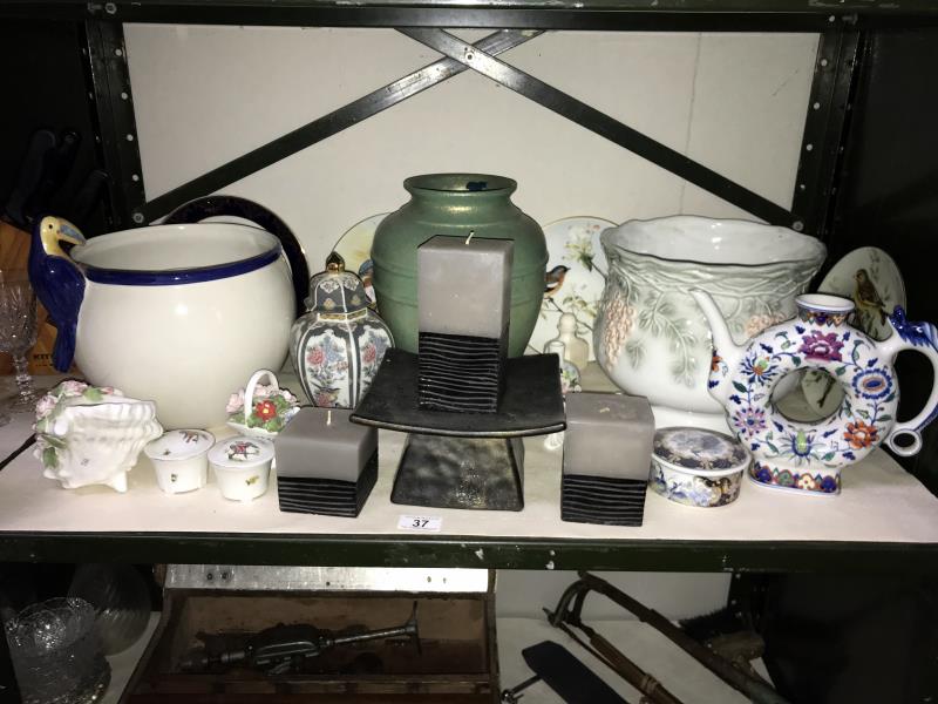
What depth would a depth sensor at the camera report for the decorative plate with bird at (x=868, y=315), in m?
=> 1.112 m
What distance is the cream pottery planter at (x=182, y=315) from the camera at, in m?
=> 1.017 m
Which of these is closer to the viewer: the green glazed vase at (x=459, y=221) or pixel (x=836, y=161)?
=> The green glazed vase at (x=459, y=221)
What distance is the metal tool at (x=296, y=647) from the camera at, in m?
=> 1.238 m
